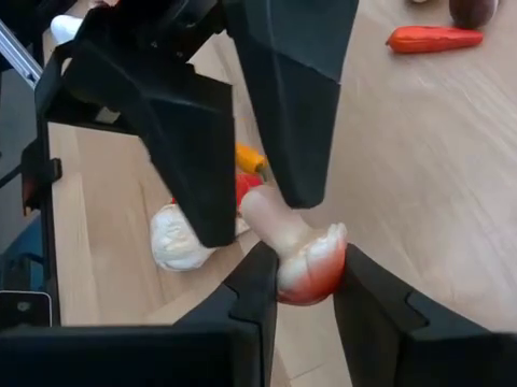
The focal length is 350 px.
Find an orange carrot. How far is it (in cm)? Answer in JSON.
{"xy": [413, 39], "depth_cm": 22.3}
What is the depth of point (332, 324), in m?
0.200
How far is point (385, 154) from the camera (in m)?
0.219
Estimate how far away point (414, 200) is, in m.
0.202
